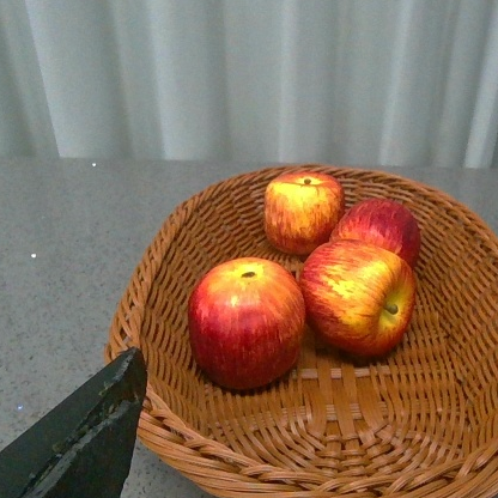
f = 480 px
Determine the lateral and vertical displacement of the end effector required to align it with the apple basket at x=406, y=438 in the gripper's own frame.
4.9 centimeters to the right and 13.8 centimeters down
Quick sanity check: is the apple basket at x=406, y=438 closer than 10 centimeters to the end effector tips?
nope
